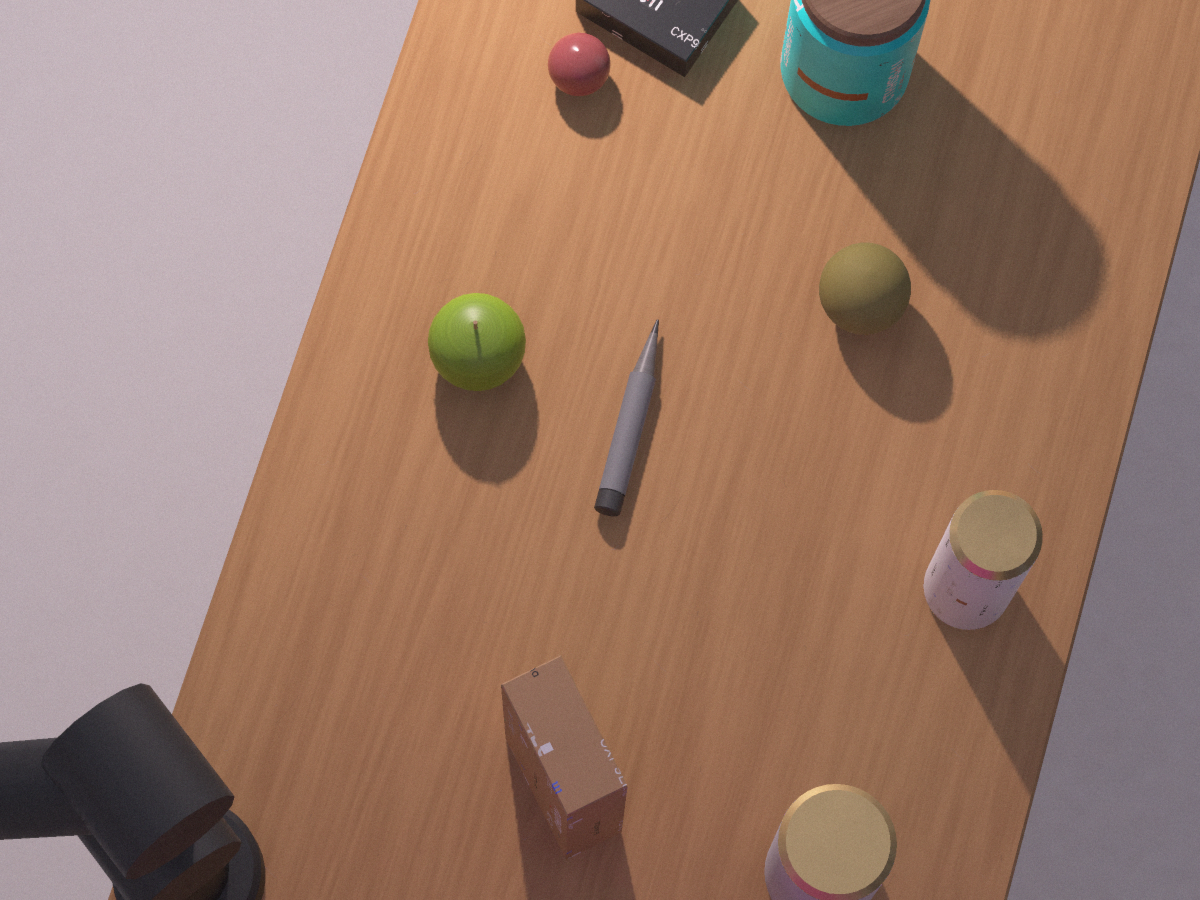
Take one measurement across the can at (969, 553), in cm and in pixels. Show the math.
Physical size ~ 5.1 cm
Opposite edges: (941, 539), (1022, 580)
Size in the image = sqrt((1022 - 941)**2 + (580 - 539)**2) = 91 px
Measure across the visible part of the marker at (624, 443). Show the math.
Physical size ~ 13.0 cm
Opposite edges: (606, 514), (657, 319)
Size in the image = sqrt((657 - 606)**2 + (514 - 319)**2) = 202 px
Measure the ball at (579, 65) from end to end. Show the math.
Physical size ~ 3.9 cm
Opposite edges: (579, 33), (579, 95)
Size in the image = 95 - 33 = 62 px
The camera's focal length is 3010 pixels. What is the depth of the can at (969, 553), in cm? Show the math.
Distance = focal length * physical size / size in the image = 3010 * 5.1 / 91 = 168.7 cm
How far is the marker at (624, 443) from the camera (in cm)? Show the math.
Distance = focal length * physical size / size in the image = 3010 * 13.0 / 202 = 193.7 cm
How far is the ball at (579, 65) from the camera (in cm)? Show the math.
Distance = focal length * physical size / size in the image = 3010 * 3.9 / 62 = 189.3 cm
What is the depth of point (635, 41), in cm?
192.0
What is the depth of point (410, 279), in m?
1.884
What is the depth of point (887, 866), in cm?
166.4
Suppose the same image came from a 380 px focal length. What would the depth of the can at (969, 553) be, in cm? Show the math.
Distance = focal length * physical size / size in the image = 380 * 5.1 / 91 = 21.3 cm
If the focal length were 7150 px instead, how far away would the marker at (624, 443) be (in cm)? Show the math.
Distance = focal length * physical size / size in the image = 7150 * 13.0 / 202 = 460.1 cm
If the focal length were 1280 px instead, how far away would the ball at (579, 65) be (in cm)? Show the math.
Distance = focal length * physical size / size in the image = 1280 * 3.9 / 62 = 80.5 cm
